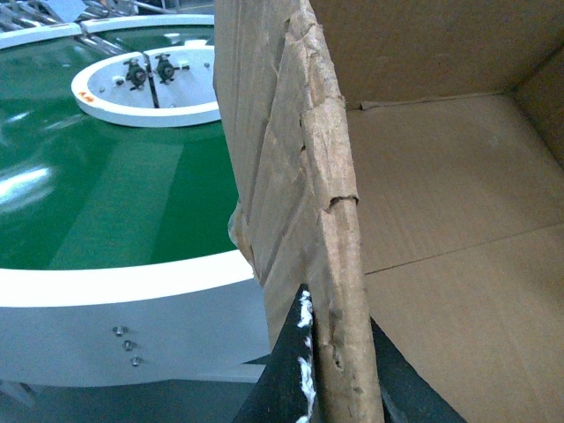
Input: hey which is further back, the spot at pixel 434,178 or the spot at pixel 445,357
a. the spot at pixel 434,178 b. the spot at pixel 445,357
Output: a
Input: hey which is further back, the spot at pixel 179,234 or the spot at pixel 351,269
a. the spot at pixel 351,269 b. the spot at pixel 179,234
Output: b
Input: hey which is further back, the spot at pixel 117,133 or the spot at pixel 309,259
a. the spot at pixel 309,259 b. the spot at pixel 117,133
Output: b
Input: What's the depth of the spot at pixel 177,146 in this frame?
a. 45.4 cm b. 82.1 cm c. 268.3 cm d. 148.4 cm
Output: b
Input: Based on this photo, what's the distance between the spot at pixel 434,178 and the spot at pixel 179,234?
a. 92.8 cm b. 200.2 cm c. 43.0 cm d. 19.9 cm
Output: c
